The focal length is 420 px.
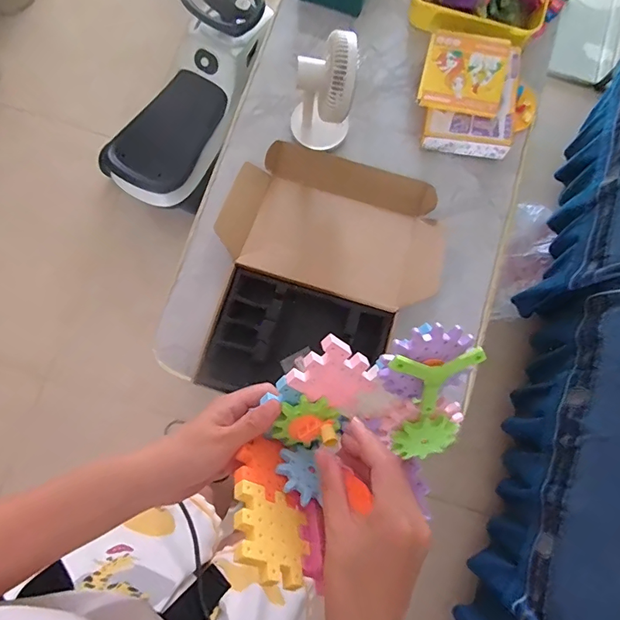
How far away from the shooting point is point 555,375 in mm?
1086

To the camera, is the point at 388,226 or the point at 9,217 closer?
the point at 388,226

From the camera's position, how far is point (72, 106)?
145.0 centimetres

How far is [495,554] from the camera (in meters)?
1.104

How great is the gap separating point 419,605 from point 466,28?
1590 mm

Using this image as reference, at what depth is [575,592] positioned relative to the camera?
0.895 metres

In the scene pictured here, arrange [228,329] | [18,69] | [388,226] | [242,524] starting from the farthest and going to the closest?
[18,69], [388,226], [228,329], [242,524]

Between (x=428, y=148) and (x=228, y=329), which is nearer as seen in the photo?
(x=228, y=329)

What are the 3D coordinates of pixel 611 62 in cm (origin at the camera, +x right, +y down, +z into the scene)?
(106.8, -87.8, 150.1)

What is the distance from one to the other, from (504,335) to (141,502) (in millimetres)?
1252

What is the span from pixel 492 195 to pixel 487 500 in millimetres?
850

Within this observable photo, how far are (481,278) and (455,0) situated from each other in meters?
0.669

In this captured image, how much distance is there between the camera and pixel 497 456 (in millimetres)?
1239

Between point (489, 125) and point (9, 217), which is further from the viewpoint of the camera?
point (9, 217)

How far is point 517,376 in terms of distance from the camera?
126.1 centimetres

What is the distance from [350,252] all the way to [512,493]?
0.783 metres

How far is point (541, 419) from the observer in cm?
108.1

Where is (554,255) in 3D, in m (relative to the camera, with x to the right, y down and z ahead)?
(0.743, -0.165, 1.290)

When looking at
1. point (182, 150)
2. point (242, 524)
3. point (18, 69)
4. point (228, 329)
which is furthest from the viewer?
point (18, 69)

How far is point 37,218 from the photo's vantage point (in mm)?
1436

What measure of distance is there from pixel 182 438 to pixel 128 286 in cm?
118.8

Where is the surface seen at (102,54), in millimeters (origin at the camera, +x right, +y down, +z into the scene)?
(-704, -867, 1439)

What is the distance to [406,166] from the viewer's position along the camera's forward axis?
1030 millimetres
